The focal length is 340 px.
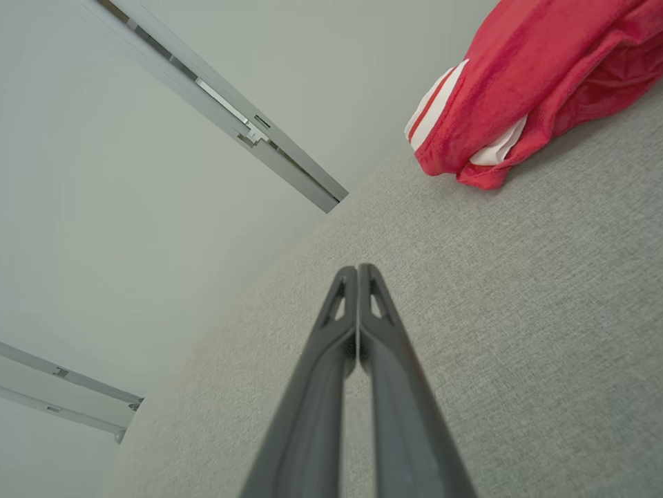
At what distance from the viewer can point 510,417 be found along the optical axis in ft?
0.508

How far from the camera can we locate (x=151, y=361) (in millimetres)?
1094

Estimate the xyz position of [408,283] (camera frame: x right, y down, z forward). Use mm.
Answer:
(58, 25, 250)

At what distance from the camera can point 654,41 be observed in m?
0.173

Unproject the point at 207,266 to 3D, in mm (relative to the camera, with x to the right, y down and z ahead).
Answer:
(-314, 45, 885)

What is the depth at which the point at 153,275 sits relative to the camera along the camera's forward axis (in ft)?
2.946

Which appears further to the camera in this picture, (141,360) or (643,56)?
(141,360)

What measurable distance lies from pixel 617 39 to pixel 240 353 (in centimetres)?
41.9

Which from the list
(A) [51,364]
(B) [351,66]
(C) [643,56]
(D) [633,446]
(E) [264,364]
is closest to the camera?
(D) [633,446]

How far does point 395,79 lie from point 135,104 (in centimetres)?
50.4

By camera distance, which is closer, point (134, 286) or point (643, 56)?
point (643, 56)

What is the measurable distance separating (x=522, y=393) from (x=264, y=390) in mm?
230

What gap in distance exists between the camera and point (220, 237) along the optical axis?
0.838 metres

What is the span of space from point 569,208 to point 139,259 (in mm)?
917

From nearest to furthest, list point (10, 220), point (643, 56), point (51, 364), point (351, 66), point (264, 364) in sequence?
point (643, 56) → point (264, 364) → point (351, 66) → point (10, 220) → point (51, 364)

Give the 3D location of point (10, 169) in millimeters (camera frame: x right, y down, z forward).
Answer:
(-675, -167, 718)

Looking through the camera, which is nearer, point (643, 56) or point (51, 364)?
point (643, 56)

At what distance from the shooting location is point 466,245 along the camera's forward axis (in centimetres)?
22.8

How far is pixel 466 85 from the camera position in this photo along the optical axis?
8.82 inches

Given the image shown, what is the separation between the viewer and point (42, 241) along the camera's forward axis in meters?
0.823

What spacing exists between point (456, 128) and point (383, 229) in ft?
0.381

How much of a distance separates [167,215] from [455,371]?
0.773 m

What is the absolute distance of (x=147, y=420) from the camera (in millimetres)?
541
